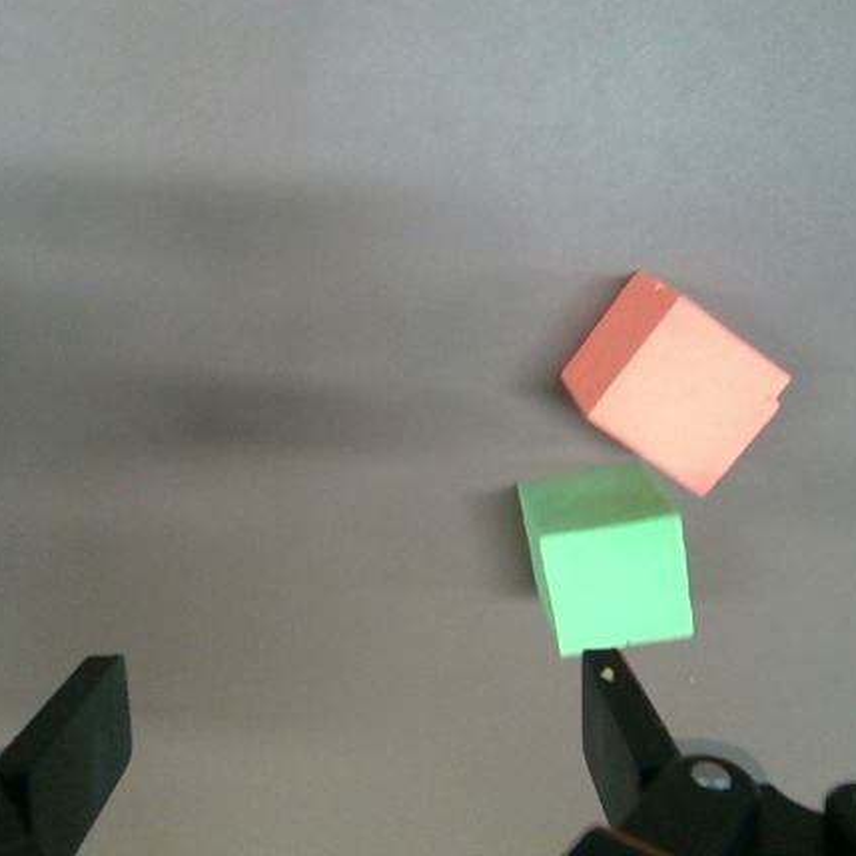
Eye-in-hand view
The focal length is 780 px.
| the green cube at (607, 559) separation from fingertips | 0.183 meters. |
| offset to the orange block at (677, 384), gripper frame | Right by 0.116 meters, then up by 0.042 meters, then forward by 0.138 meters. |
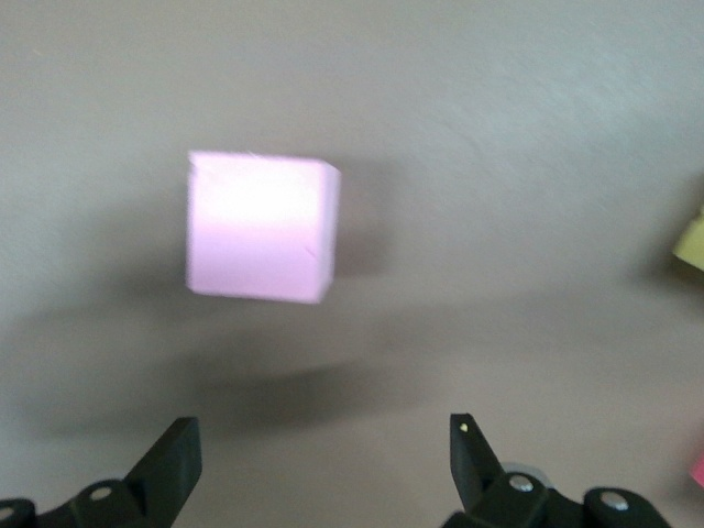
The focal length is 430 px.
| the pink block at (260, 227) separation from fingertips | 0.087 meters. |
